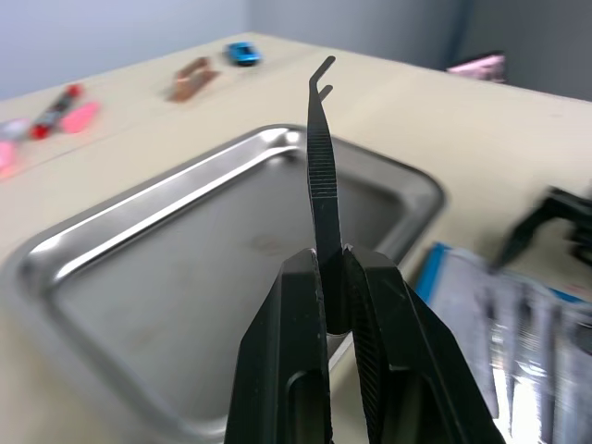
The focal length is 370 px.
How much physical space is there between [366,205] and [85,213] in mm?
237

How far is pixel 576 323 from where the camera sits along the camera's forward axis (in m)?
0.238

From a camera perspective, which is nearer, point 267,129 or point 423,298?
point 423,298

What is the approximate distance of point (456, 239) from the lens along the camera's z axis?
302mm

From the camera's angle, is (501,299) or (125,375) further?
(501,299)

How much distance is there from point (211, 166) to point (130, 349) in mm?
184

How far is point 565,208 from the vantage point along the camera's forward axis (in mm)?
265

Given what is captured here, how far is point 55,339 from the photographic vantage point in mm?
208

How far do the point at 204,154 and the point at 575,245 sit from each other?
327 millimetres

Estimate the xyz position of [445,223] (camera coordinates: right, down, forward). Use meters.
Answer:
(0.130, 0.001, 0.318)

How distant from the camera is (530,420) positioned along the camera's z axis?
18.6cm

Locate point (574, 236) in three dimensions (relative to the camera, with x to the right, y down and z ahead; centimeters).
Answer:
(21.2, 1.1, 27.4)

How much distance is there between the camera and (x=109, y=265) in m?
0.267

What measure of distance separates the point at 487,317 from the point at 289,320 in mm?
219

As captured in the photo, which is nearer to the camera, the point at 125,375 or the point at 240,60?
the point at 125,375

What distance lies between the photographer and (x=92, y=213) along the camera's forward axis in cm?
28.5

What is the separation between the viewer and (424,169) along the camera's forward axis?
390 millimetres

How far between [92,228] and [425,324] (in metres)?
0.282

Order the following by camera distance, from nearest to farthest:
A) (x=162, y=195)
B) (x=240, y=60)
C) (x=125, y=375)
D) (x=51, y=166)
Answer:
(x=125, y=375)
(x=162, y=195)
(x=51, y=166)
(x=240, y=60)

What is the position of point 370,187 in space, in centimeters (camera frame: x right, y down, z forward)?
(7.2, -3.4, 35.8)

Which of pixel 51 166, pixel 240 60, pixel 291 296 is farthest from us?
pixel 240 60

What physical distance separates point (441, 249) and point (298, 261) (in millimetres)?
231

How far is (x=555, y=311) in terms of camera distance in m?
0.245
